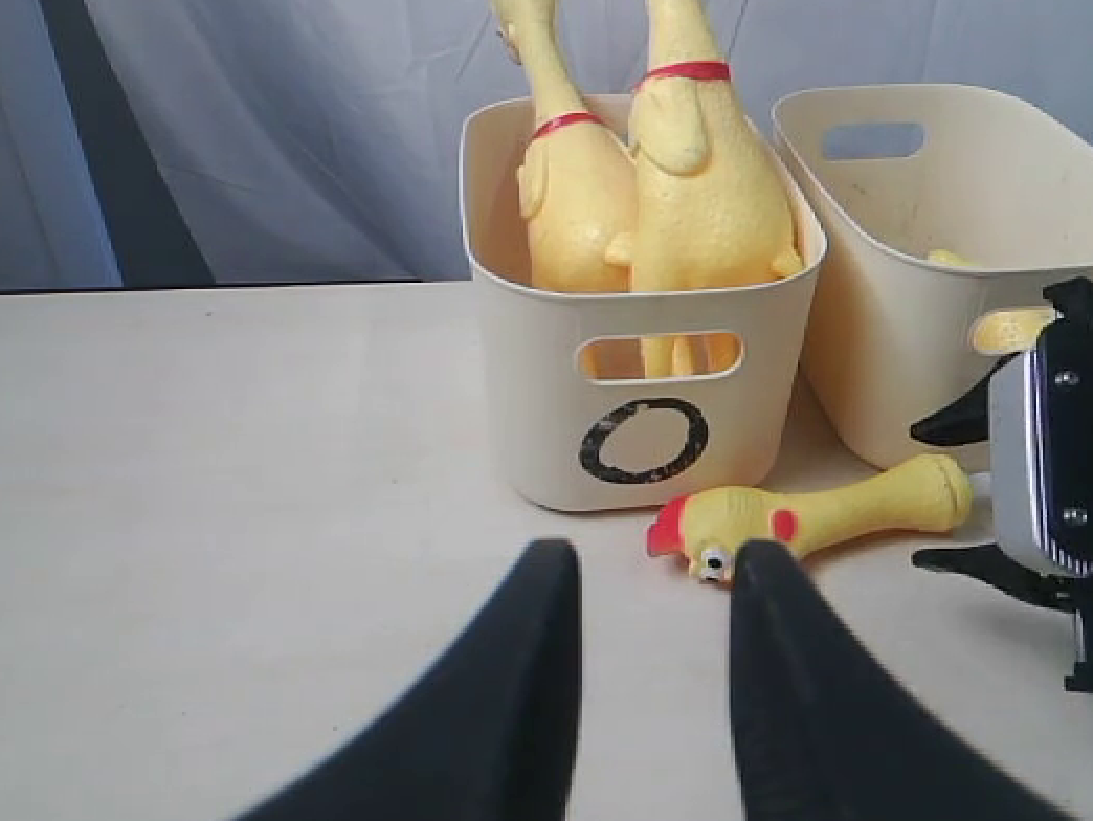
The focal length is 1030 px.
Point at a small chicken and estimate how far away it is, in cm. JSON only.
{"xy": [924, 497], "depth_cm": 52.6}
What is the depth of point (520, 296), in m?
0.461
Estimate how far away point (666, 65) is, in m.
0.534
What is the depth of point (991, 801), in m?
0.069
